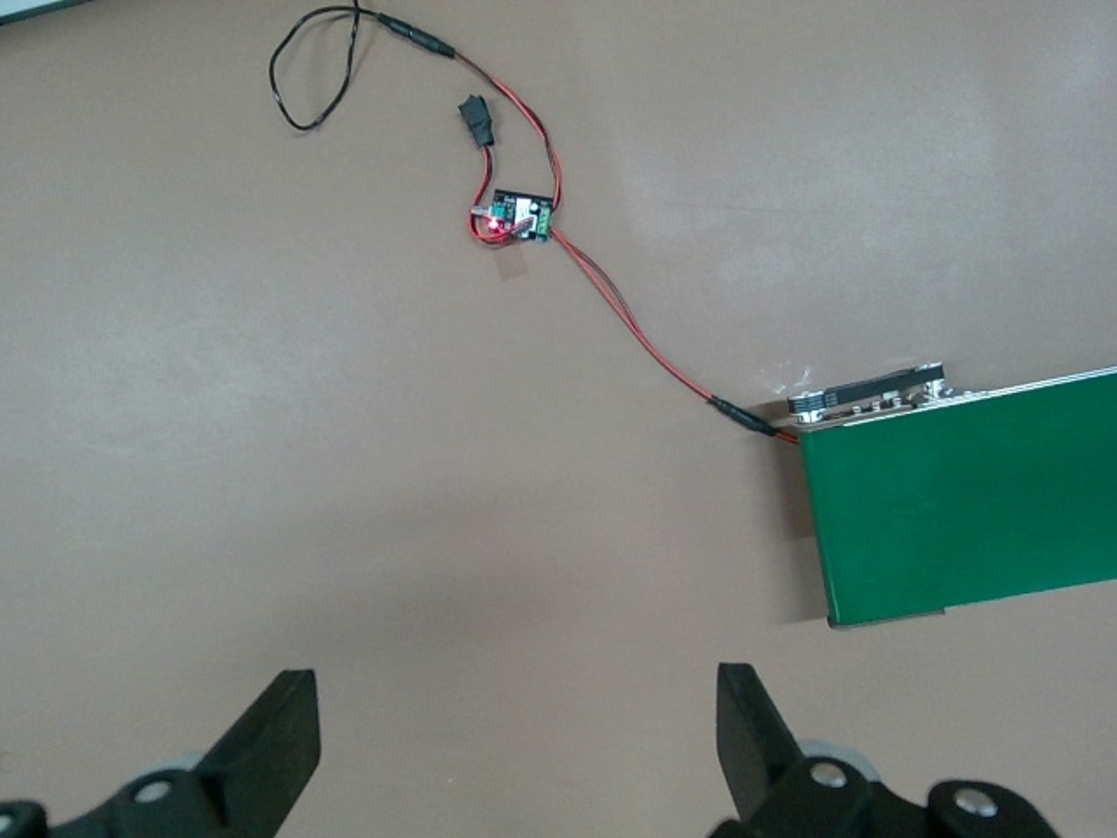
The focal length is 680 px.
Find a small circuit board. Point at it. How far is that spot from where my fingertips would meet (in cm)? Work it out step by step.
Where the fingertips would meet: at (521, 682), depth ≈ 16.4 cm
Small circuit board: at (513, 210), depth ≈ 54.5 cm
Forward = object depth - fingertip depth = 54.5 - 16.4 = 38.1 cm
Right of the fingertips ≈ -3.0 cm
Down from the fingertips ≈ -23.7 cm
Total distance = √(forward² + right² + down²) = √(38.1² + (-3.0)² + (-23.7)²) = 45.0 cm
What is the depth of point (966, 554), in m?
0.48
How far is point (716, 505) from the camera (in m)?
0.57
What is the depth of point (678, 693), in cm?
58.9
